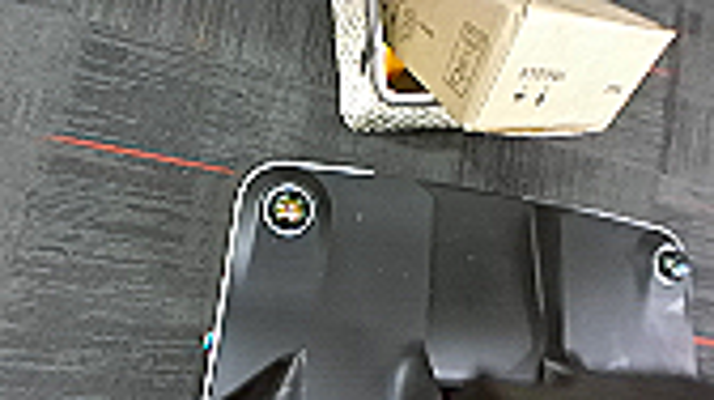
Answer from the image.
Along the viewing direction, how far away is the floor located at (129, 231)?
It's about 61.0 cm away.
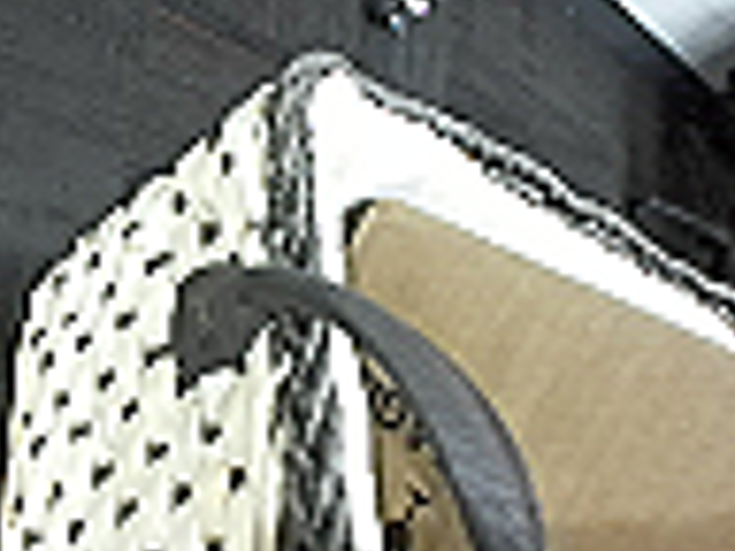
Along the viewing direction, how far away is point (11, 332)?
It's about 79.3 cm away.
